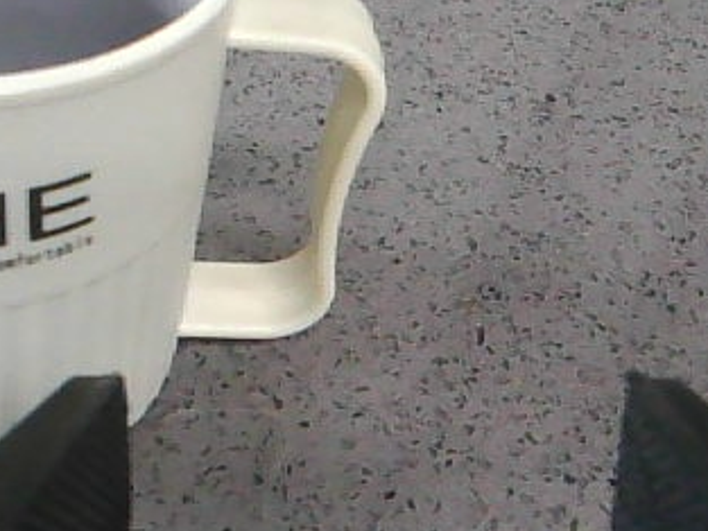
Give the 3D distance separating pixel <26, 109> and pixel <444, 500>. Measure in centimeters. Roughly 12 cm.
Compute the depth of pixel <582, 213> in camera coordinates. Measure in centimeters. Approximately 28 cm.
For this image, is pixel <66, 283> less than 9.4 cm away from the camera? no
